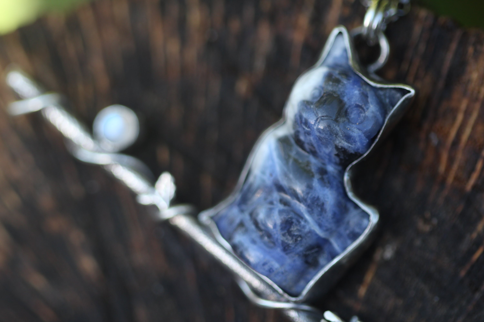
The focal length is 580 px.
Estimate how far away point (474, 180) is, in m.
0.062
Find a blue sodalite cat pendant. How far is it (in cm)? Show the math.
Pixel: (310, 177)
Endpoints: (269, 281), (350, 38)
Size in pixels = sqrt((350 - 269)^2 + (281 - 38)^2) = 256 px
Real size ≈ 2.8 cm
Distance from the camera = focal length * real size / size in pixels = 580 * 2.8 / 256 = 6.3 cm
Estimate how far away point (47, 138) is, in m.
0.094
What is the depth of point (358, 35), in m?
0.067
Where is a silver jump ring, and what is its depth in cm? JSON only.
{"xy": [382, 49], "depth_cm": 6.5}
